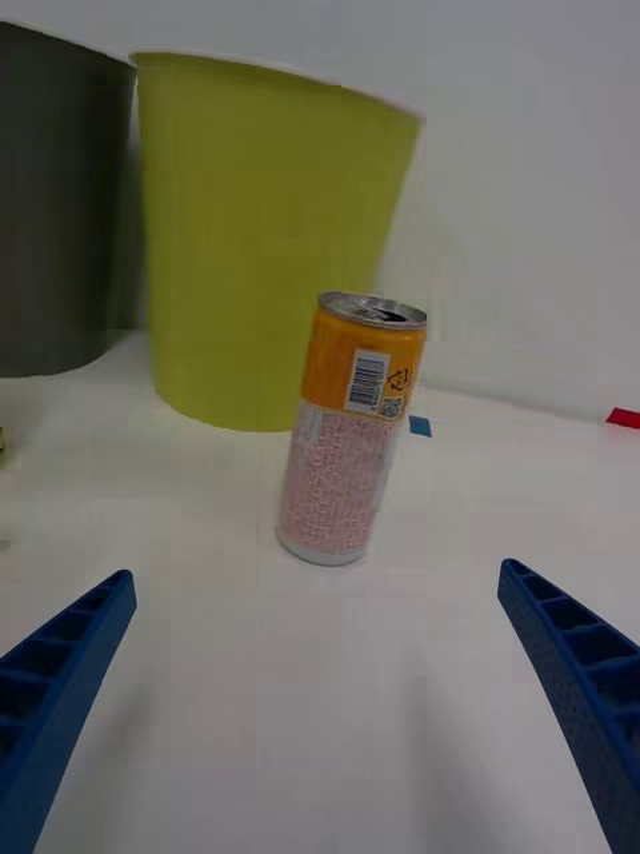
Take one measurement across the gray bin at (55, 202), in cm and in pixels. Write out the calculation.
Physical span: about 22.6 cm
Edges: (71, 370), (72, 43)
Apparent span = sqrt((72 - 71)^2 + (370 - 43)^2) = 327 px
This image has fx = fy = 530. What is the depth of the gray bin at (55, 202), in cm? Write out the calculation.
Depth = focal length * physical span / apparent span = 530 * 22.6 / 327 = 36.6 cm
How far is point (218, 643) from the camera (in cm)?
22.0
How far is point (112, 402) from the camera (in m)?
0.396
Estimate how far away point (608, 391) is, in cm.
55.0
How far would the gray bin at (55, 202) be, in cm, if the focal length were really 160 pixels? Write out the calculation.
Depth = focal length * physical span / apparent span = 160 * 22.6 / 327 = 11.1 cm
